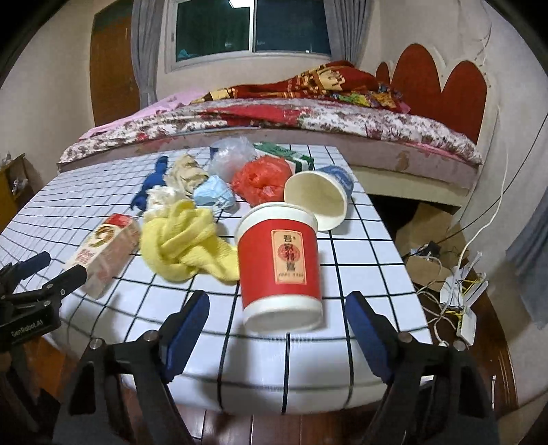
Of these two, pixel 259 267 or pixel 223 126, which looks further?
pixel 223 126

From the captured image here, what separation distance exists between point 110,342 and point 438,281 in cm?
91.8

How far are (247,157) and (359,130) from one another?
0.41 m

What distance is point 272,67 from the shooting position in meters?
1.48

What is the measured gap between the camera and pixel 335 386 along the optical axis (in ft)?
0.37

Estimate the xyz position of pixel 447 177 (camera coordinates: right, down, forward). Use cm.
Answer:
(66.0, -22.7, 58.8)

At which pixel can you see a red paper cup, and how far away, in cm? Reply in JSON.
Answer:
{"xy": [279, 264], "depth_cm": 12.3}

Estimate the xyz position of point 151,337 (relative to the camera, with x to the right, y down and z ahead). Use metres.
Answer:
(-0.048, 0.039, 0.064)

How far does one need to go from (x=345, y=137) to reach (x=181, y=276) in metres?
0.57

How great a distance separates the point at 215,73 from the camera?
58.51 inches

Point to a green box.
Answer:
[284,154]

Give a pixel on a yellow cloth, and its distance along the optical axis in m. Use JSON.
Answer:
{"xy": [187, 240], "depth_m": 0.168}

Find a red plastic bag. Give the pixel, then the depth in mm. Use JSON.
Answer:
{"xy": [262, 178], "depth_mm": 243}

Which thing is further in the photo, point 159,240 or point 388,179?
point 388,179

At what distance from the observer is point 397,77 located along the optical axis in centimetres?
101.9

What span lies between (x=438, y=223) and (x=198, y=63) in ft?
7.49

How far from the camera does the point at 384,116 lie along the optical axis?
1.852 feet

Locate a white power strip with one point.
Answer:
(459, 301)

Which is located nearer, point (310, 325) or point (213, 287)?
point (310, 325)

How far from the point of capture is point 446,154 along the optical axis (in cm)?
54.1

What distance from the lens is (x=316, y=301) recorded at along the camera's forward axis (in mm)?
118

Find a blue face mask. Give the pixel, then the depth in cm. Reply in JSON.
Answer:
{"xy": [216, 195], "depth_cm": 26.2}

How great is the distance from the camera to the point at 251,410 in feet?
0.34
